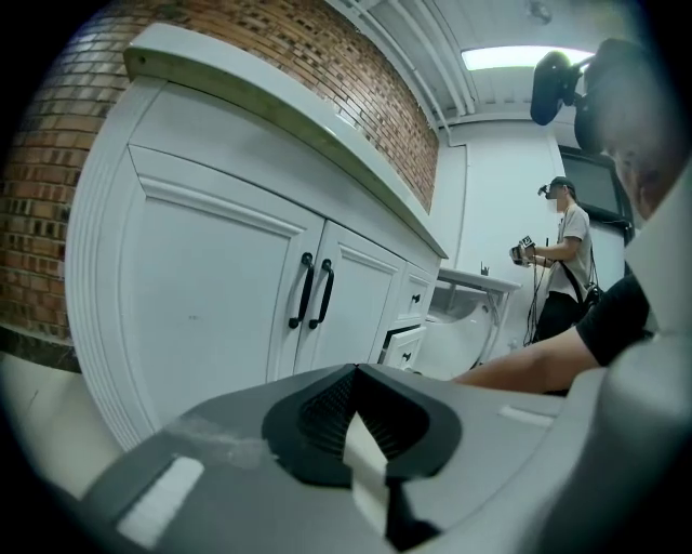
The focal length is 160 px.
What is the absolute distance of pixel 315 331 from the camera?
11.31 inches

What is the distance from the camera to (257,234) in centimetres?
19.2

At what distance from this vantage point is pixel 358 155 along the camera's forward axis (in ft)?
0.71

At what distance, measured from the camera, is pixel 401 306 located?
49.9 cm

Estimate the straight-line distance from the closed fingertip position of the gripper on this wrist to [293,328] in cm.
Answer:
17.5

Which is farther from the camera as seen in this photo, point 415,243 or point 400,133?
point 400,133

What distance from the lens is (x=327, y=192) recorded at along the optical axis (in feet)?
0.80

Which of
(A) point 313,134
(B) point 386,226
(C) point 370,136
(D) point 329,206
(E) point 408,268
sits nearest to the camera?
(A) point 313,134

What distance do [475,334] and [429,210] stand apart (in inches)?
52.94

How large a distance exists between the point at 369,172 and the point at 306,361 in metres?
0.36

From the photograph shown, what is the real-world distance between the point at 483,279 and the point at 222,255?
109.4cm

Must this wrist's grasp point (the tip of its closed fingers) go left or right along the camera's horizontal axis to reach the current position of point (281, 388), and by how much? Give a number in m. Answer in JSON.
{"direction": "left", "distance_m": 0.042}

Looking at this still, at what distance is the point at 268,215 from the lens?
7.62 inches

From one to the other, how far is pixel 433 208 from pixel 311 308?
6.092 ft

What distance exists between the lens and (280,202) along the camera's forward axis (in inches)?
7.83

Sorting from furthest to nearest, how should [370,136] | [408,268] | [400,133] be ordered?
[400,133] > [370,136] > [408,268]

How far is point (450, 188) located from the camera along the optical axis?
150.1cm

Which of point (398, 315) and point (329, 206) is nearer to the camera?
point (329, 206)

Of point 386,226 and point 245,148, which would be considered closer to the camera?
point 245,148

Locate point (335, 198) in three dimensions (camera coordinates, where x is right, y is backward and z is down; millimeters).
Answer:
(-25, -256, -136)

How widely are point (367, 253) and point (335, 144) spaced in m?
0.21

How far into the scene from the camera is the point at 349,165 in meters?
0.24

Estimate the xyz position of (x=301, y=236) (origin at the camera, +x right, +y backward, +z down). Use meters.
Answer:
(-0.074, -0.233, -0.064)

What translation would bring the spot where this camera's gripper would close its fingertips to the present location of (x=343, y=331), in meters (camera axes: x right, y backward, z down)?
(-0.024, -0.232, 0.060)

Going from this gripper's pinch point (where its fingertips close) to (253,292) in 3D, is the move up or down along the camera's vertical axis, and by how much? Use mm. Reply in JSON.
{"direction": "up", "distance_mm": 35}

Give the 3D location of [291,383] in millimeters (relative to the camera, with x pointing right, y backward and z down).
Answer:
(-31, -74, 55)

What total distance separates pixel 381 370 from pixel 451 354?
1.06 m
